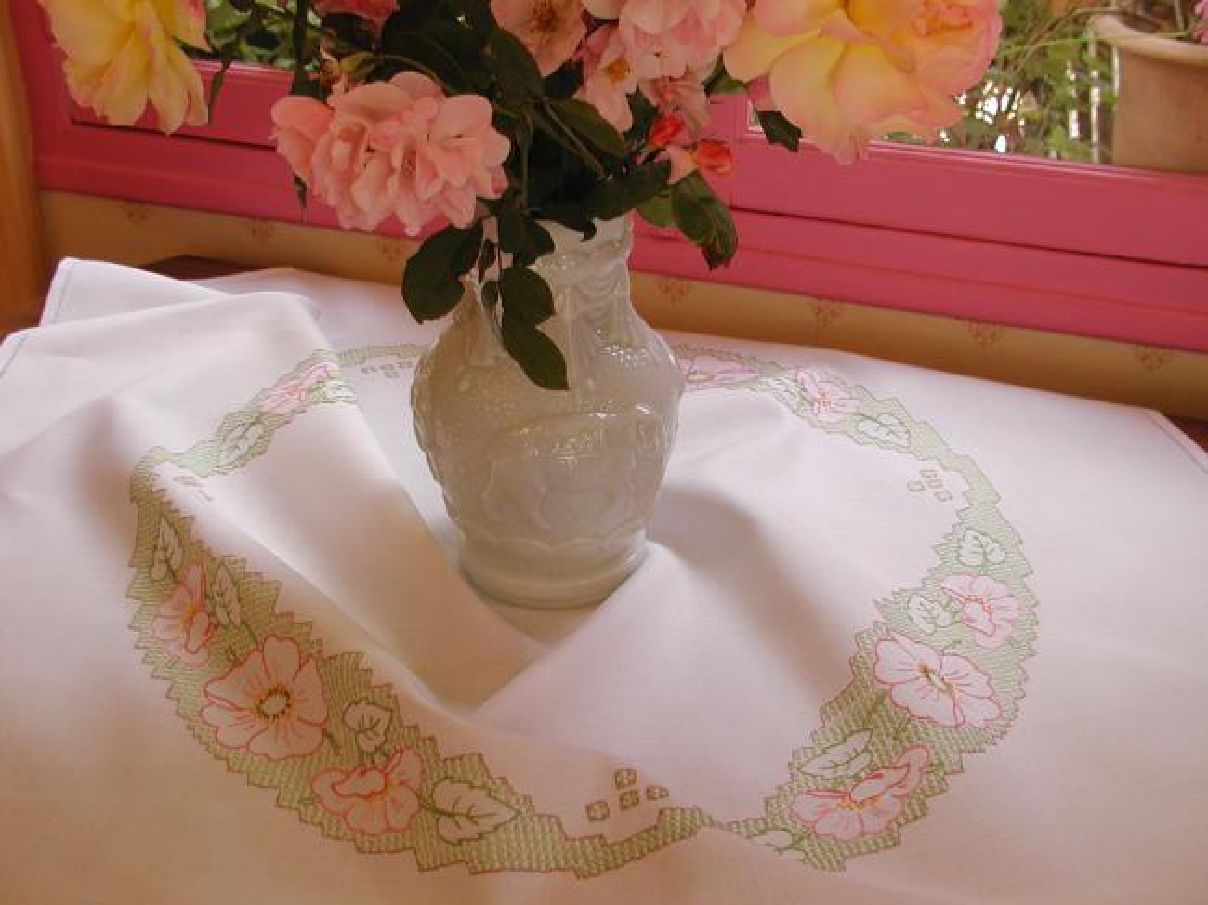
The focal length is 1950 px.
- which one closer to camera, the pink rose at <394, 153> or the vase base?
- The pink rose at <394, 153> and the vase base differ in depth, and the closer of them is the pink rose.
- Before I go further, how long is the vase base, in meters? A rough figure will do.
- The longest measurement of the vase base is around 0.1 m.
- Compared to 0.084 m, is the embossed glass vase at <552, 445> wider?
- yes
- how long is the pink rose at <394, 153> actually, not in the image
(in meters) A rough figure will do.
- Measured end to end, the pink rose at <394, 153> is approximately 0.1 m.
